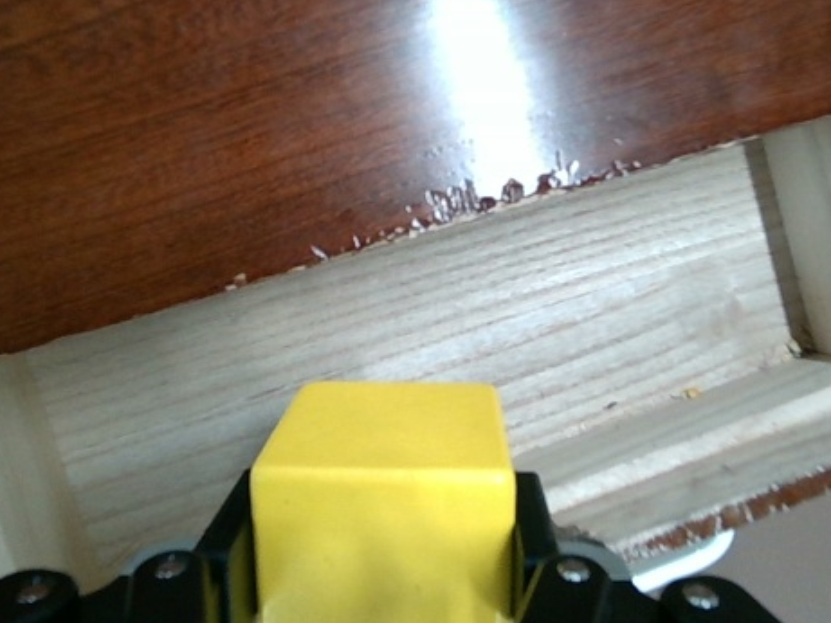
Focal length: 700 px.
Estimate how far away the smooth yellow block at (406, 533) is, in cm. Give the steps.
Actual size ≈ 4.8 cm
Opposite edges: (255, 533), (512, 533)
Size in the image = 512 − 255 = 257 px
Distance = focal length × actual size / size in the image = 700 × 4.8 / 257 = 13.1 cm
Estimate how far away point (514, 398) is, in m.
0.28
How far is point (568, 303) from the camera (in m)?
0.28
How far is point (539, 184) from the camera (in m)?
0.19
